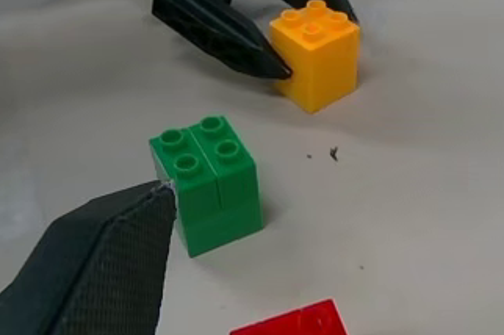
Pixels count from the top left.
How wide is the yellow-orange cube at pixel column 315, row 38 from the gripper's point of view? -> 3.6 cm
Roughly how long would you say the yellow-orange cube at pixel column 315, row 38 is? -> 5.2 cm
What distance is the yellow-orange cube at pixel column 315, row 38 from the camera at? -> 27.6 cm
